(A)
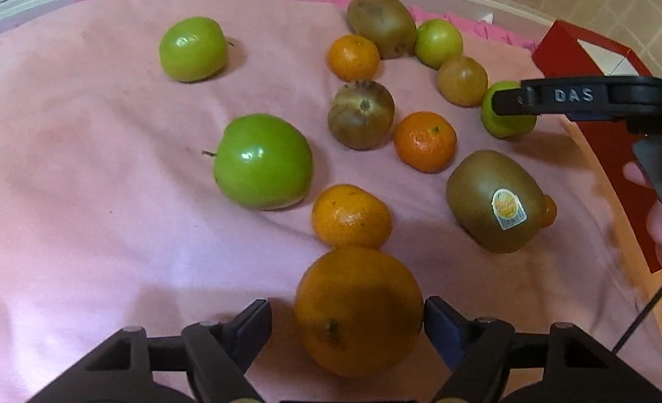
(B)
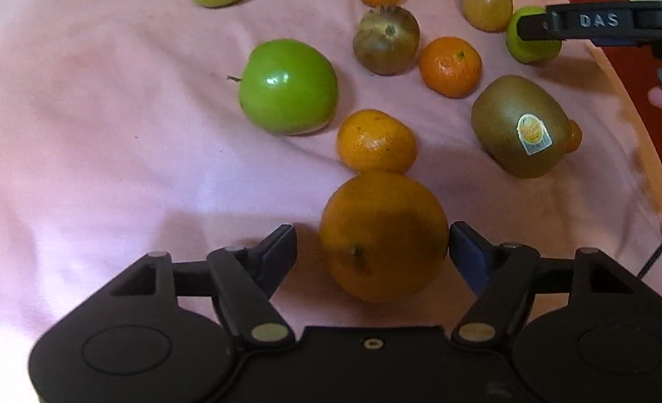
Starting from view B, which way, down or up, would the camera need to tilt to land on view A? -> up
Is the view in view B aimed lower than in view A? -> yes
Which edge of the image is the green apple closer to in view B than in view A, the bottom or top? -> top
